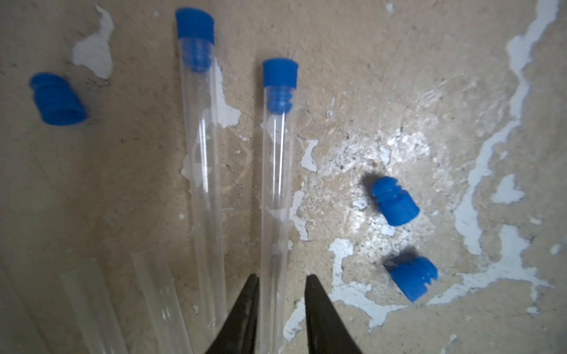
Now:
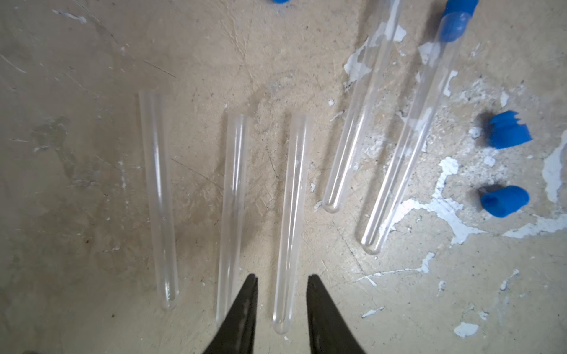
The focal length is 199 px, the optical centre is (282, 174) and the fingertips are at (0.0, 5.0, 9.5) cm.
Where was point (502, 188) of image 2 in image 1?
[410, 259]
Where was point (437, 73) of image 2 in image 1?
[291, 149]
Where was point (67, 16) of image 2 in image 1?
out of view
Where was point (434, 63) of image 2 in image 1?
[283, 139]
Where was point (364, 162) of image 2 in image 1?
[242, 269]
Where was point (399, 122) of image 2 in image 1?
[266, 217]
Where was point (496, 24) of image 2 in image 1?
[348, 68]
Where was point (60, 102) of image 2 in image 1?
out of view
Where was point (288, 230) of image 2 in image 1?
out of view
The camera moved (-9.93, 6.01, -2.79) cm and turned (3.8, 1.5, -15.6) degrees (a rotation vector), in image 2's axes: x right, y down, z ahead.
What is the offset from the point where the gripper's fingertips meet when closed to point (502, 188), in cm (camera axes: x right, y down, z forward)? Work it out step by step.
Same point in image 1: (410, 259)
Lens distortion: small
With the camera's turn undone = (410, 259) rotated by (-3.8, -1.5, 15.6) degrees = (378, 305)
Shift in x = 378 - 502 = -124 px
Pixels from centre = 378 - 282 = 96 px
Depth = (focal length * move right - pixels from centre * move ahead) / shift = (199 * (-9.93) - 96 * (-2.79)) / (-124) = (-1976.07 - (-267.84)) / (-124) = -1708.23 / (-124) = 13.8 cm
Right of the camera = (x - centre x) * depth / focal length = (502 - 282) * 13.8 / 199 = 15.3 cm
Down from the camera = (y - centre y) * depth / focal length = (188 - 174) * 13.8 / 199 = 1.0 cm
Offset = (right, down, depth) - fingertips = (15.3, 1.0, 13.8) - (0.0, 5.0, 9.5) = (15.3, -4.0, 4.3) cm
Would the fingertips close on that exact spot? no
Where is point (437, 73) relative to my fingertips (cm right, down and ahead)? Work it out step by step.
Same point in image 1: (291, 149)
Lens distortion: small
With the camera's turn undone = (291, 149) rotated by (-3.8, -1.5, 15.6) degrees = (290, 165)
Shift in x = 290 - 437 = -147 px
Pixels from centre = 290 - 282 = 8 px
Depth = (focal length * move right - pixels from centre * move ahead) / shift = (199 * (-9.93) - 8 * (-2.79)) / (-147) = (-1976.07 - (-22.32)) / (-147) = -1953.75 / (-147) = 13.3 cm
Right of the camera ~ 10.4 cm
Down from the camera ~ -6.4 cm
Offset = (right, down, depth) - fingertips = (10.4, -6.4, 13.3) - (0.0, 5.0, 9.5) = (10.4, -11.4, 3.8) cm
Would the fingertips close on that exact spot? no
